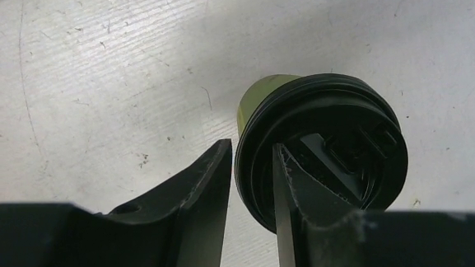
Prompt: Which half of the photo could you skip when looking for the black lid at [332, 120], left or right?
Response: Left

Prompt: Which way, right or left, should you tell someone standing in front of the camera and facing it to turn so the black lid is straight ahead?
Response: Left

